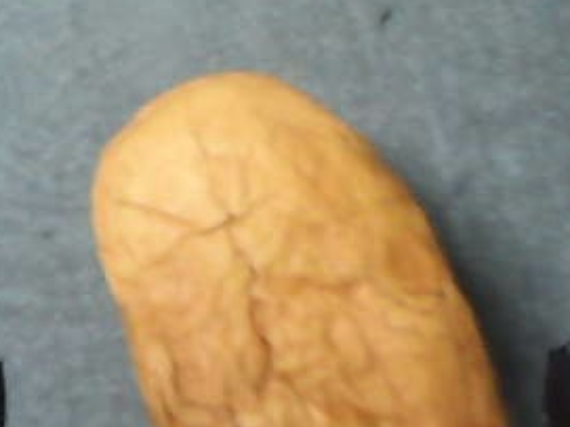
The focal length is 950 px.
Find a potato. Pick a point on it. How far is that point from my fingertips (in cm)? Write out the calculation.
Where the fingertips would meet: at (281, 384), depth ≈ 12.3 cm
Potato: at (303, 360), depth ≈ 13.0 cm
Ahead = object depth - fingertip depth = 13.0 - 12.3 = 0.7 cm
Right of the fingertips ≈ 0.3 cm
Down from the fingertips ≈ -0.2 cm
Straight-line distance = √(ahead² + right² + down²) = √(0.7² + 0.3² + (-0.2)²) = 0.8 cm
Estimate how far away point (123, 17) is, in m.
0.198
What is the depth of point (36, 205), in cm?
18.7
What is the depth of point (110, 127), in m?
0.191
